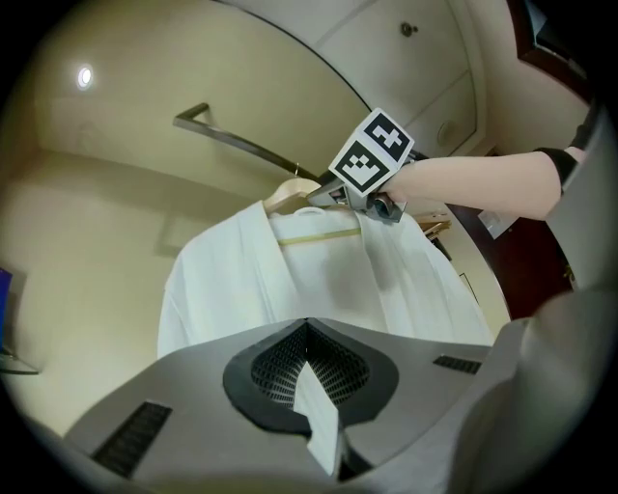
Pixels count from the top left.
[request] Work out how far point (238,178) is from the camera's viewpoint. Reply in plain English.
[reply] I'd say 0.508 m.
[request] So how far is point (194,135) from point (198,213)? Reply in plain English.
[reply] Around 0.258 m.
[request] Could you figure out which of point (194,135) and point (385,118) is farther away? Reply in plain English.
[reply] Point (194,135) is the more distant one.
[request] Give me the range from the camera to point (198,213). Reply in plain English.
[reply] Looks like 0.402 m.
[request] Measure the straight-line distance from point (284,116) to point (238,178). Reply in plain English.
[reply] 0.285 m or so.
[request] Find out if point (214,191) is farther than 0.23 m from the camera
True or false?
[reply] True
